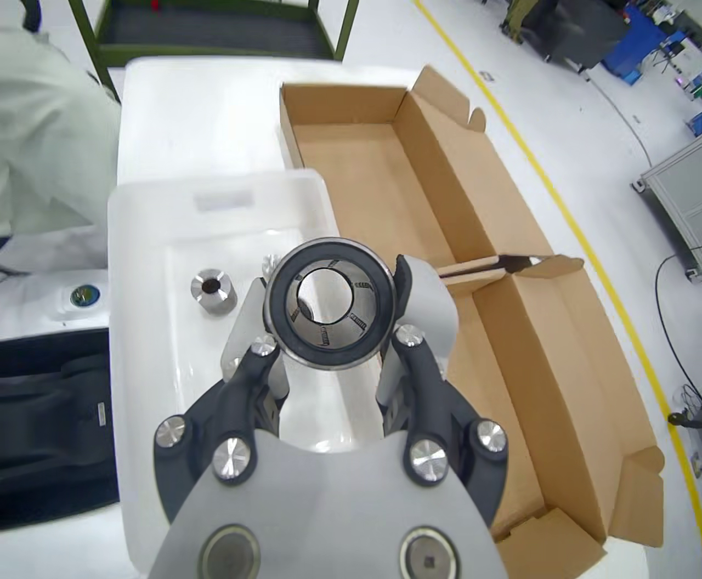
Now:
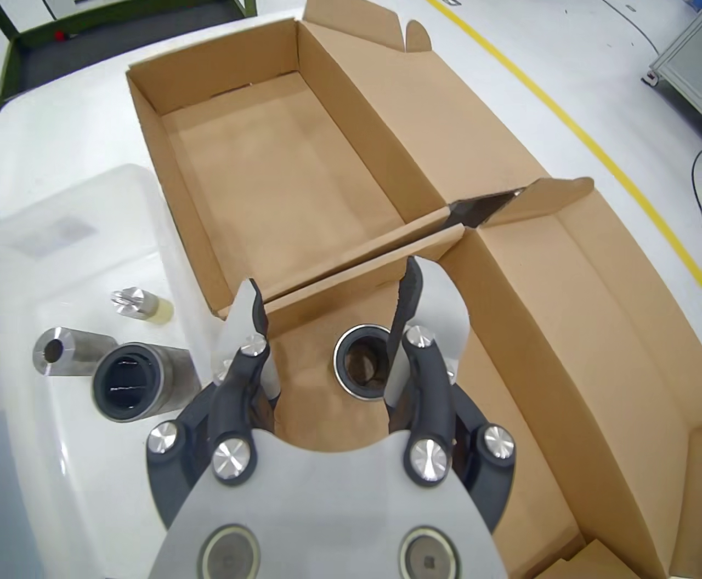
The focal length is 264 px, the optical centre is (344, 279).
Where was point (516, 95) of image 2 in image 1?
[524, 172]
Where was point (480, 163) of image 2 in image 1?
[512, 230]
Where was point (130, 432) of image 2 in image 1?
hidden
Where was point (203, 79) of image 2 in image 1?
[327, 110]
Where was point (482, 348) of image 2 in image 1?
[495, 359]
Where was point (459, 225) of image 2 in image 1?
[502, 269]
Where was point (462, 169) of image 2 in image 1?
[504, 232]
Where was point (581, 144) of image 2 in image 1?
[568, 227]
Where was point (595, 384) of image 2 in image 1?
[570, 392]
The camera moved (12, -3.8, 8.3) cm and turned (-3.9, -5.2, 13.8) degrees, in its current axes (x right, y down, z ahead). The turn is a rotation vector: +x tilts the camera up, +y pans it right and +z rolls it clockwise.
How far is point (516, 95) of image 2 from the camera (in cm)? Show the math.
In image 1: (524, 172)
Lens distortion: too large to triangulate
Estimated depth: about 131.3 cm
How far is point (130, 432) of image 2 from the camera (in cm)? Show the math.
In image 1: hidden, so can't triangulate
Estimated depth: about 21.9 cm
